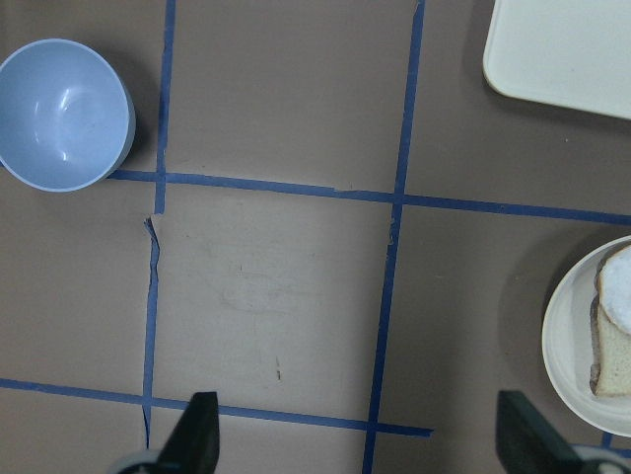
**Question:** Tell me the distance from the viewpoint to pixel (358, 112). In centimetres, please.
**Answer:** 45.0 centimetres

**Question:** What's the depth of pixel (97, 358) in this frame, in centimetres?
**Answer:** 48.9 centimetres

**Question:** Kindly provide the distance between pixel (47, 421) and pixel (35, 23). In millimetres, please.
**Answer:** 418 millimetres

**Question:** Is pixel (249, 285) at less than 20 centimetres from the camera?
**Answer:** No

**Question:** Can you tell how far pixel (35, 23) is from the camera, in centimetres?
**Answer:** 45.7 centimetres

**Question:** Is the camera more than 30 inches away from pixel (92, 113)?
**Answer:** No

